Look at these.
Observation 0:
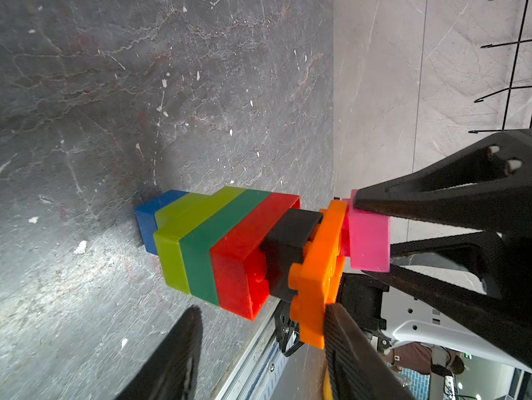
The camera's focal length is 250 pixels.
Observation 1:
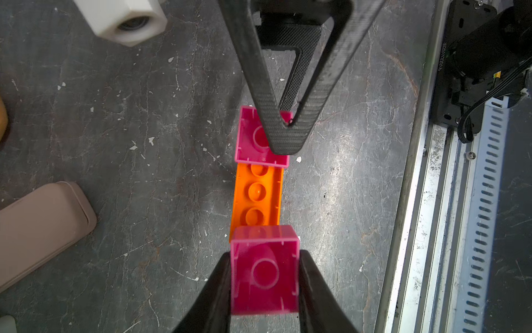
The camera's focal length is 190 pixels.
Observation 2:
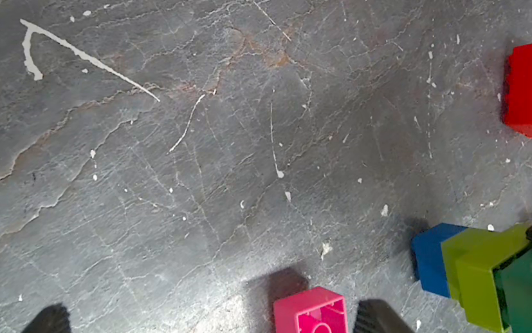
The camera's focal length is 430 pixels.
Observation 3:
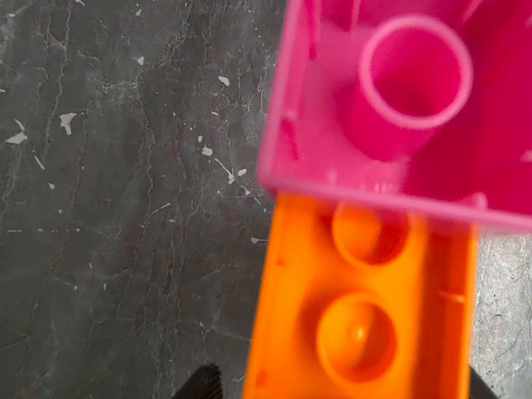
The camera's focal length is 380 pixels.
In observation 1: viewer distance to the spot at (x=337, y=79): 8.1 cm
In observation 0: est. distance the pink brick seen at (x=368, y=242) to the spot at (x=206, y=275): 8.1 cm
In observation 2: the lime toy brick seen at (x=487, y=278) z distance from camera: 24.9 cm
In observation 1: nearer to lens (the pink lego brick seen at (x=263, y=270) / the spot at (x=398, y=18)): The pink lego brick seen at (x=263, y=270)
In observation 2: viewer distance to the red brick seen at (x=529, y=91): 35.5 cm
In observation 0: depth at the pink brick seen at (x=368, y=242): 12.9 cm
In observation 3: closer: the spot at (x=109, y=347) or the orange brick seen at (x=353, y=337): The orange brick seen at (x=353, y=337)
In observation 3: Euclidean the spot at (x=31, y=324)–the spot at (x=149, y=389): 6.0 cm
